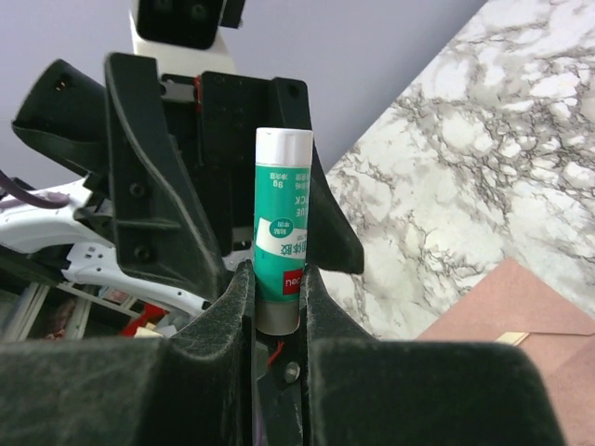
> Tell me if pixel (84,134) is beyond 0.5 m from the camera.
Nope.
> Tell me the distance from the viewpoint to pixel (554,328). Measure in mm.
329 mm.
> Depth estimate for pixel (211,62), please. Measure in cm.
20.5 cm.
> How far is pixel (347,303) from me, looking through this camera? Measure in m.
0.530 m.
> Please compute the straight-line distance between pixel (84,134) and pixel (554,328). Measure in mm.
410 mm.
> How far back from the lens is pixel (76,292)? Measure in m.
2.423 m.
